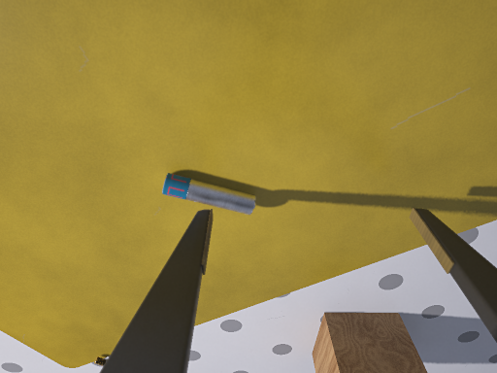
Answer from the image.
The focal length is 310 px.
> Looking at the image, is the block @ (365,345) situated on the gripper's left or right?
right
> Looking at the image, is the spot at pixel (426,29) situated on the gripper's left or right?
right
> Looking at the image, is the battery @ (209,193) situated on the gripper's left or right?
left
